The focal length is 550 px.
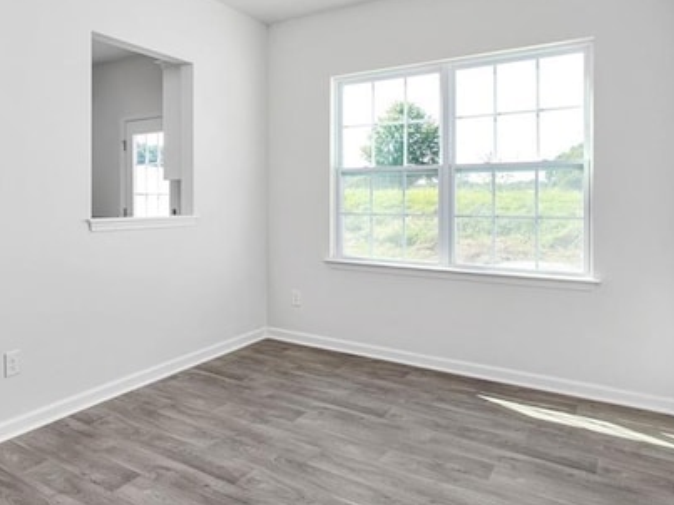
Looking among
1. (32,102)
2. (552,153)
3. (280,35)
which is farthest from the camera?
(280,35)

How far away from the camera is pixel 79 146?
2992 millimetres

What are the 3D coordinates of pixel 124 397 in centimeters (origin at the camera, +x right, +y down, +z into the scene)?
(-131, 90, 324)

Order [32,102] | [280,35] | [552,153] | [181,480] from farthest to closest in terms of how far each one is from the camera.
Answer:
[280,35], [552,153], [32,102], [181,480]

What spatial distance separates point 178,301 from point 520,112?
2.65m

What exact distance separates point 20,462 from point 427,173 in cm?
316

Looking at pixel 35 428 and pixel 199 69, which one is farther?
pixel 199 69

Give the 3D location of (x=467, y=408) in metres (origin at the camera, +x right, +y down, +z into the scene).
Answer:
(0.75, 0.92, 3.32)

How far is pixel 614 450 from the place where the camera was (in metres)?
2.85

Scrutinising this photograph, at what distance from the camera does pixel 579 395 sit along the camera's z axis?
11.9 feet

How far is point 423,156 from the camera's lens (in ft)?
13.6

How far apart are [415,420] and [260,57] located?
318 cm

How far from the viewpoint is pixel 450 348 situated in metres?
4.05

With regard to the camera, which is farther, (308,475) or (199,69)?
(199,69)

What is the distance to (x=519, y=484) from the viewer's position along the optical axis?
2.44 m

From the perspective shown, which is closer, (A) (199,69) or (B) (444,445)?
(B) (444,445)

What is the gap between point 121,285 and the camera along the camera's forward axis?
331 cm

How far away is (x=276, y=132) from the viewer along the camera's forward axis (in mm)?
4704

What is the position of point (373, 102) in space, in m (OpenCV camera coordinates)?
(0.27, -1.16, 4.36)

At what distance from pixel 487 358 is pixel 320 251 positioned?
59.8 inches

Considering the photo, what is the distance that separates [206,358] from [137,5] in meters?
2.49

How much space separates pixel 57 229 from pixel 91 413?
1062mm

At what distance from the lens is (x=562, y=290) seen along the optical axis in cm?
367
